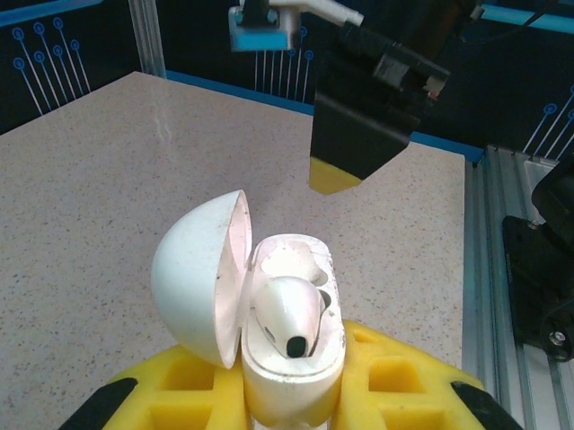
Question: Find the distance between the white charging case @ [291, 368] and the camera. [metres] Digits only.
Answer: 0.060

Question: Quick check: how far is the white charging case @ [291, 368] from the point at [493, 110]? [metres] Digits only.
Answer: 0.683

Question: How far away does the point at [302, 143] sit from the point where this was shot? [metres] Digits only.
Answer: 0.599

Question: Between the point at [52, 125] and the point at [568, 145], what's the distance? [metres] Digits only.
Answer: 0.874

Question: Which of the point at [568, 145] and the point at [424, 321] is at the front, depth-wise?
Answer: point at [424, 321]

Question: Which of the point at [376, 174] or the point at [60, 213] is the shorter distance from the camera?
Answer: point at [60, 213]

